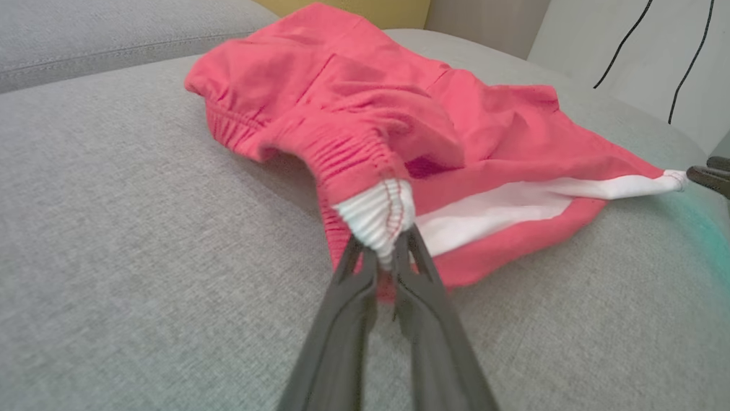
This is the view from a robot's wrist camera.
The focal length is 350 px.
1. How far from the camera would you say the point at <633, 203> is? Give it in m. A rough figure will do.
0.25 m
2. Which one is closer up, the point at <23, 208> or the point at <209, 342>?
The point at <209, 342>
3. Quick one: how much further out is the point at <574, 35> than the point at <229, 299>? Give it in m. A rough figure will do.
0.71 m
